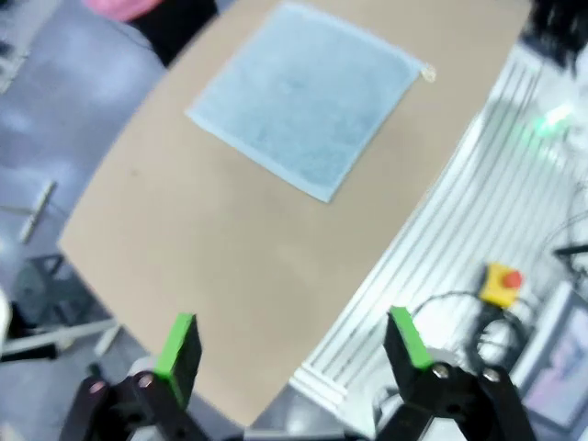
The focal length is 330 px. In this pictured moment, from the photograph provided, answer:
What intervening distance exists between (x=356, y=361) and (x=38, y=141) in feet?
8.041

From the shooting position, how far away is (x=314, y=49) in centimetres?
61.3

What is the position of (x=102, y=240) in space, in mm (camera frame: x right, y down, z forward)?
(-408, 26, 641)

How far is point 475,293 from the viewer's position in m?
0.635

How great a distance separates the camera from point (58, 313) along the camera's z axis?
4.781ft

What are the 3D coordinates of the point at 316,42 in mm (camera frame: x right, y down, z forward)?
(51, -382, 614)

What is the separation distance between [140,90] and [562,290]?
6.951 ft

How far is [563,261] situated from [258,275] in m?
0.702

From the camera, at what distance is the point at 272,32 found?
63.5 cm

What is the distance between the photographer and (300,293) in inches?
22.08

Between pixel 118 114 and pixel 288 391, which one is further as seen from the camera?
pixel 118 114

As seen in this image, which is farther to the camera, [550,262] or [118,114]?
[118,114]

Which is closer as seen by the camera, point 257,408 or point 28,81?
point 257,408

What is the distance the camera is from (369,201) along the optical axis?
56.0 cm

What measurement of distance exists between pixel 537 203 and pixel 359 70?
0.511 metres

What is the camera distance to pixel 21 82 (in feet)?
6.587

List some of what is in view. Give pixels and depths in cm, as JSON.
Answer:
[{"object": "table", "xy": [239, 266], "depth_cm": 58.4}]

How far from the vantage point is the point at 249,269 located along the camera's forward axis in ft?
1.905
